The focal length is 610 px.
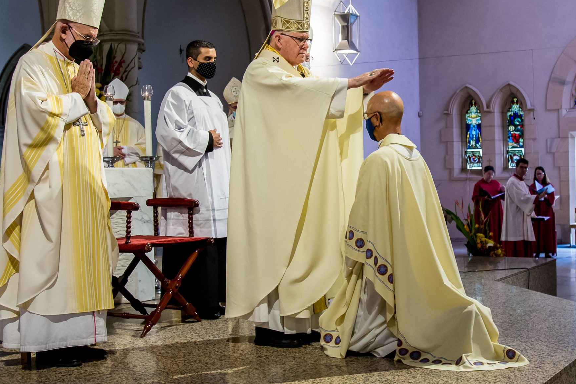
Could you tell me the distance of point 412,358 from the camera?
255 cm

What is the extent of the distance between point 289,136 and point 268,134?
0.35ft

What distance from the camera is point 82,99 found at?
8.79ft

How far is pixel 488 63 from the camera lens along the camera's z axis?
6822mm

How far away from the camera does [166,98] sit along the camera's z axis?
375cm

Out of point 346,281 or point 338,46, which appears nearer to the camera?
point 346,281

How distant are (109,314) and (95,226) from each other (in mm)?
850

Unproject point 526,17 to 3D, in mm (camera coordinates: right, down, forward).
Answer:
(2694, -1971, 6839)

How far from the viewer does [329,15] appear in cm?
818

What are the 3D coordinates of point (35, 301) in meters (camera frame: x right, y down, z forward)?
(-1.05, 0.46, 2.52)

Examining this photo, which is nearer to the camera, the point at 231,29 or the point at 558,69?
the point at 558,69

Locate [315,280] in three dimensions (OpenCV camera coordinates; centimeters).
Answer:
(13, 40, 277)

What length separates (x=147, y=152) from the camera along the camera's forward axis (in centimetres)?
407

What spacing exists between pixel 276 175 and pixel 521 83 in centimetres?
480

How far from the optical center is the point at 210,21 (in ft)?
36.9

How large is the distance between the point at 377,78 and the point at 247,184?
776 mm

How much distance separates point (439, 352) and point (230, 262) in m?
1.01

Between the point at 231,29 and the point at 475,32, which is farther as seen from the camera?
the point at 231,29

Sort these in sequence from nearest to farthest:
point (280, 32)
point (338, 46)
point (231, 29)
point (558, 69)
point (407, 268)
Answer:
1. point (407, 268)
2. point (280, 32)
3. point (558, 69)
4. point (338, 46)
5. point (231, 29)

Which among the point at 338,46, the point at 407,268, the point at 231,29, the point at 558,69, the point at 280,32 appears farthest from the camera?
the point at 231,29

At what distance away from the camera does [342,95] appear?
2.79 metres

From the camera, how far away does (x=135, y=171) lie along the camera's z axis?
4.06 meters

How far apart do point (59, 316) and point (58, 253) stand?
26 centimetres
